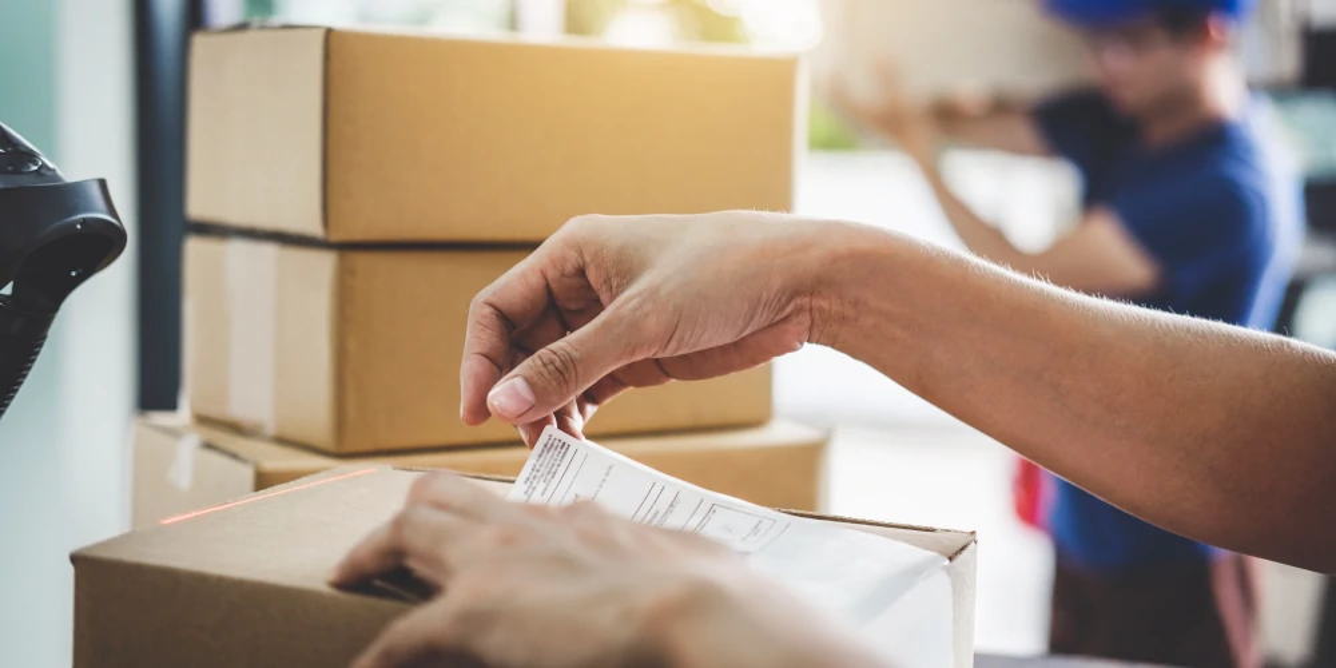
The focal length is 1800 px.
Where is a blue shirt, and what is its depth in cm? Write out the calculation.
Location: (1196, 257)
Edges: (1128, 569), (1200, 132)
Apparent size = √((1200 − 1128)² + (569 − 132)²) = 443 px
Real size ≈ 63.4 cm
Distance from the camera = focal length × real size / apparent size = 1800 × 63.4 / 443 = 257.6 cm
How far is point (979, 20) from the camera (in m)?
2.984
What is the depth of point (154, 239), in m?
2.586
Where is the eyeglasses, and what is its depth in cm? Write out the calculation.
Location: (1126, 39)
Edges: (1085, 43), (1171, 38)
Apparent size = √((1171 − 1085)² + (43 − 38)²) = 86 px
Real size ≈ 12.6 cm
Distance from the camera = focal length × real size / apparent size = 1800 × 12.6 / 86 = 263.7 cm
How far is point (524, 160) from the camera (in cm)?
194.4
